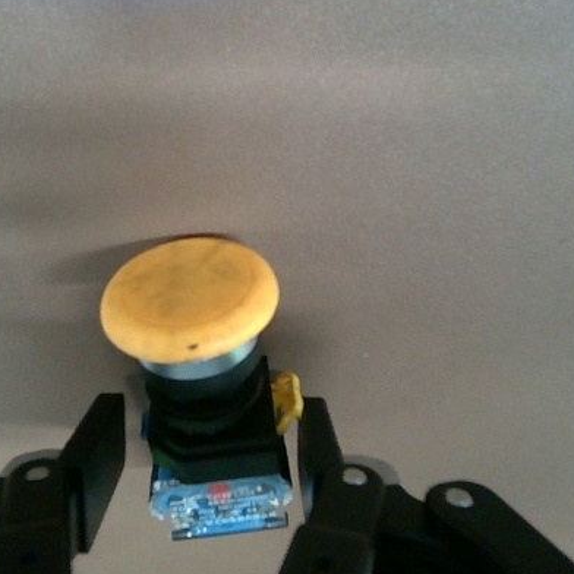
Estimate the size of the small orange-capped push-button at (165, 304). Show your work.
Actual size ≈ 3.7 cm
Edges: (102, 319), (275, 280)
Size in the image = √((275 - 102)² + (319 - 280)²) = 177 px
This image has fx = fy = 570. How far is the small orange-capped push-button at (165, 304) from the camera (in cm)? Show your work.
Depth = focal length · actual size / size in the image = 570 · 3.7 / 177 = 11.9 cm
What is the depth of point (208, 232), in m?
0.14
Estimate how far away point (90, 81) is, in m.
0.12
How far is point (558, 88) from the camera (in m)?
0.12
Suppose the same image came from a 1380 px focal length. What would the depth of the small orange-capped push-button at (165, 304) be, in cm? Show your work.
Depth = focal length · actual size / size in the image = 1380 · 3.7 / 177 = 28.8 cm
